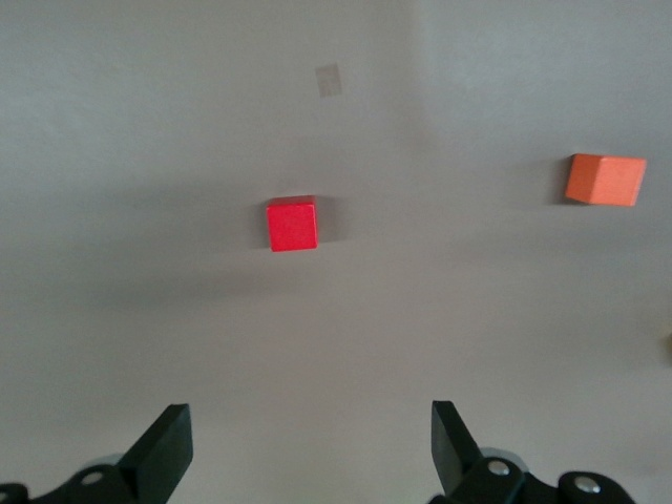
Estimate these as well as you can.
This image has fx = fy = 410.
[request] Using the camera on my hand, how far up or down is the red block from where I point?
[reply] 71 mm up.
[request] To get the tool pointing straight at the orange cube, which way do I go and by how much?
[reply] 284 mm right, then 120 mm up.
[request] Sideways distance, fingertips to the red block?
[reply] 39 mm left.
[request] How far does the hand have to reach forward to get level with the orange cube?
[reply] 264 mm.
